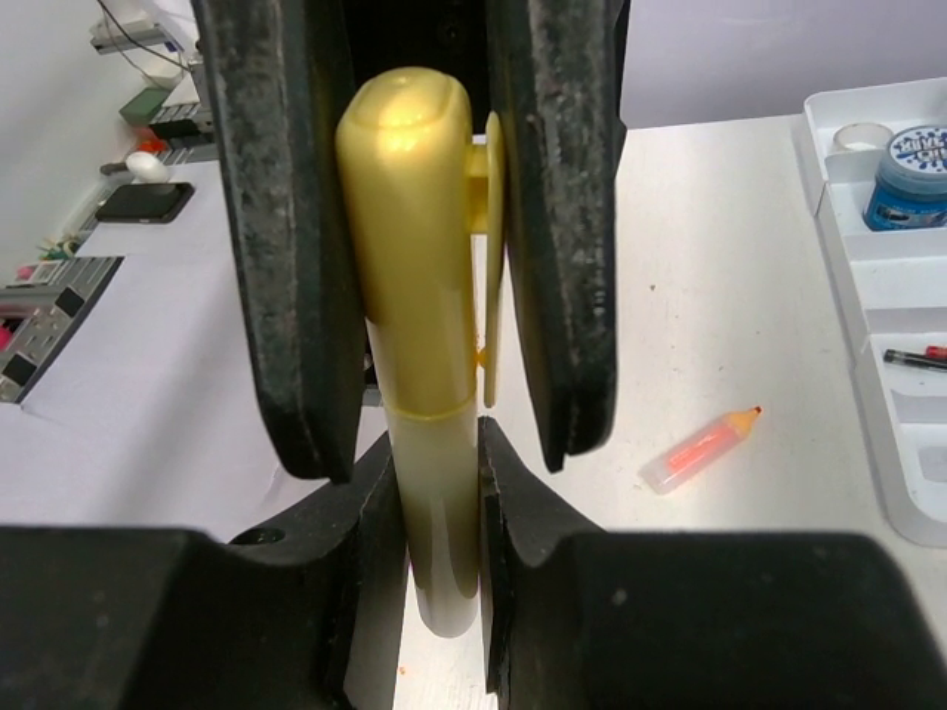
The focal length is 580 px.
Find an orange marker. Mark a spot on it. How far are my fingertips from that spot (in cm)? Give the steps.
Where the fingertips would meet: at (449, 428), depth ≈ 14.9 cm
Orange marker: at (728, 429), depth ≈ 43.2 cm
Ahead = object depth - fingertip depth = 43.2 - 14.9 = 28.3 cm
Right of the fingertips ≈ 19.7 cm
Down from the fingertips ≈ 3.3 cm
Distance = sqrt(ahead^2 + right^2 + down^2) = sqrt(28.3^2 + 19.7^2 + 3.3^2) = 34.6 cm
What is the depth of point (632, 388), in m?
0.487
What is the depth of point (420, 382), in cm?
8.1
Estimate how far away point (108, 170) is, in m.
2.385
